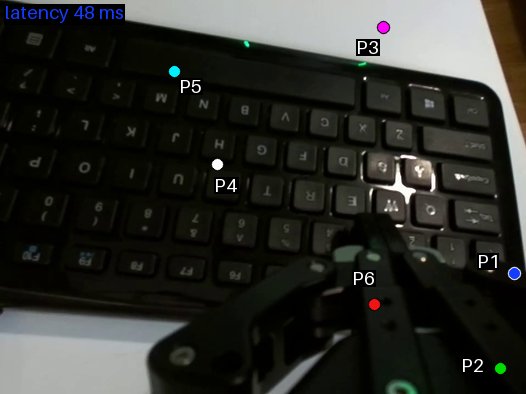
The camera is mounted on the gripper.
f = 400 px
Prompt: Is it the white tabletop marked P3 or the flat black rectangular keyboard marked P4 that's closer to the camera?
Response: flat black rectangular keyboard

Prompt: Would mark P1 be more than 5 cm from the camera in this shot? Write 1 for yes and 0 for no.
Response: 1

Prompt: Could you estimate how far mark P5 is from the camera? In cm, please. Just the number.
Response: 19.3

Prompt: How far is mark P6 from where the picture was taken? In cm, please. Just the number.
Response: 9.4

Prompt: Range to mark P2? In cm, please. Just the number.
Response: 7.1

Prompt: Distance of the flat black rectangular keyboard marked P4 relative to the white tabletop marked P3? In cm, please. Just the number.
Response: 13.4

